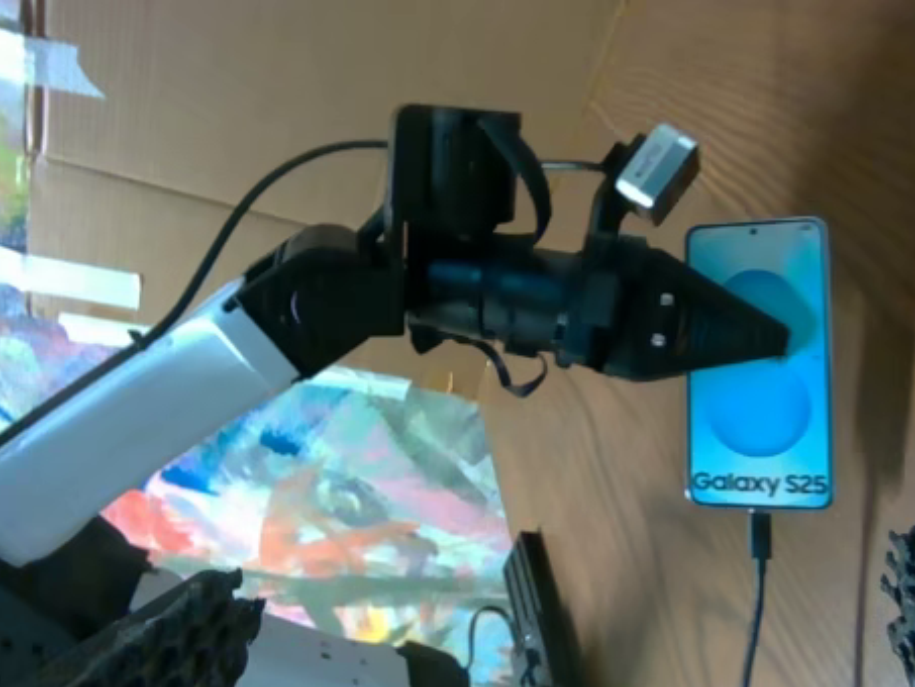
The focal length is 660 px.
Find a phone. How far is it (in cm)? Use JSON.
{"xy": [758, 401], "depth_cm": 31.1}
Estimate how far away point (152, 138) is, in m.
0.756
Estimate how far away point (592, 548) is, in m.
0.576
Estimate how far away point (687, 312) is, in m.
0.307
